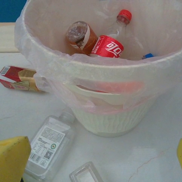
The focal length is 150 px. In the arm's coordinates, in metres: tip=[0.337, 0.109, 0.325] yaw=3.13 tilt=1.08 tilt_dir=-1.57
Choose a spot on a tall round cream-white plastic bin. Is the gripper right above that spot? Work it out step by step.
Tall round cream-white plastic bin: at (113, 118)
Going straight down, the gripper lands at: (104, 181)
Offset right in the picture ≈ 0.018 m
Offset up in the picture ≈ 0.091 m
Picture right, in the arm's axes = (cos(yaw), sin(yaw)) = (cos(3.13), sin(3.13)) = (-1.000, 0.012)
Picture up, in the arm's axes = (-sin(yaw), cos(yaw)) = (-0.012, -1.000)
Move = offset right * picture right + offset up * picture up = 0.018 * (-1.000, 0.012) + 0.091 * (-0.012, -1.000) = (-0.019, -0.091) m
New position = tip + move = (0.337, 0.109) + (-0.019, -0.091) = (0.318, 0.018) m
Length of the move = sqrt((-0.019)^2 + (-0.091)^2) = 0.093 m
Lined up (within 0.02 m)? 0.093 >= 0.02, so no
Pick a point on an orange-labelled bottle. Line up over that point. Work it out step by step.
Orange-labelled bottle: at (80, 35)
Going straight down, the gripper lands at: (104, 181)
Offset right in the picture ≈ -0.051 m
Offset up in the picture ≈ 0.252 m
Picture right, in the arm's axes = (cos(yaw), sin(yaw)) = (cos(3.13), sin(3.13)) = (-1.000, 0.012)
Picture up, in the arm's axes = (-sin(yaw), cos(yaw)) = (-0.012, -1.000)
Move = offset right * picture right + offset up * picture up = -0.051 * (-1.000, 0.012) + 0.252 * (-0.012, -1.000) = (0.048, -0.253) m
New position = tip + move = (0.337, 0.109) + (0.048, -0.253) = (0.385, -0.144) m
Length of the move = sqrt(0.048^2 + (-0.253)^2) = 0.258 m
Lined up before the move (within 0.02 m)? 0.258 >= 0.02, so no
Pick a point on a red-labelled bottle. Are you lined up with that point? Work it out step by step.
Red-labelled bottle: at (108, 46)
Going straight down, the gripper lands at: (104, 181)
Offset right in the picture ≈ 0.007 m
Offset up in the picture ≈ 0.221 m
Picture right, in the arm's axes = (cos(yaw), sin(yaw)) = (cos(3.13), sin(3.13)) = (-1.000, 0.012)
Picture up, in the arm's axes = (-sin(yaw), cos(yaw)) = (-0.012, -1.000)
Move = offset right * picture right + offset up * picture up = 0.007 * (-1.000, 0.012) + 0.221 * (-0.012, -1.000) = (-0.010, -0.221) m
New position = tip + move = (0.337, 0.109) + (-0.010, -0.221) = (0.327, -0.112) m
Length of the move = sqrt((-0.010)^2 + (-0.221)^2) = 0.221 m
Lined up (within 0.02 m)? 0.221 >= 0.02, so no
